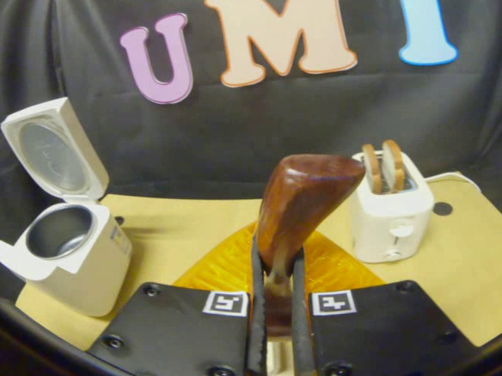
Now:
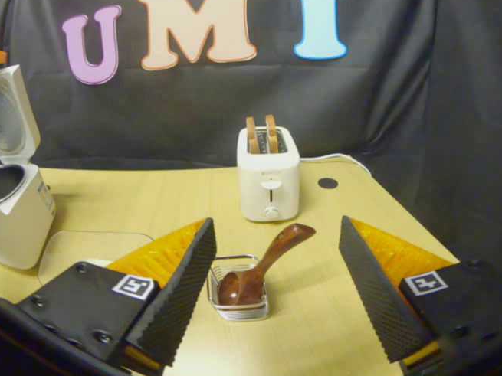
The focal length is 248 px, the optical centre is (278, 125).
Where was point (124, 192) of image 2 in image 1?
[213, 228]
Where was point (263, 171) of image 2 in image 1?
[393, 216]
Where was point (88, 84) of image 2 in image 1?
[160, 104]
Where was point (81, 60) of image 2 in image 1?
[148, 77]
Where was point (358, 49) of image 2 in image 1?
[467, 51]
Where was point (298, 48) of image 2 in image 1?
[404, 53]
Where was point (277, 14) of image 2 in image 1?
[374, 14]
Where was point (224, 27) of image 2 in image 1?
[316, 32]
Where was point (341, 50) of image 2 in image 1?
[452, 53]
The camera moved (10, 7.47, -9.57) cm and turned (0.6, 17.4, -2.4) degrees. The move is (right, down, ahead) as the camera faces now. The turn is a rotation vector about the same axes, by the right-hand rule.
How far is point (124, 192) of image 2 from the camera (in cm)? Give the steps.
Same point in image 1: (213, 228)
Lens distortion: too large to triangulate
Depth by eye ≈ 57.8 cm
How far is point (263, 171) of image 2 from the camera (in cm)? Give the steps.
Same point in image 1: (393, 216)
Lens distortion: too large to triangulate
Depth by eye ≈ 45.8 cm
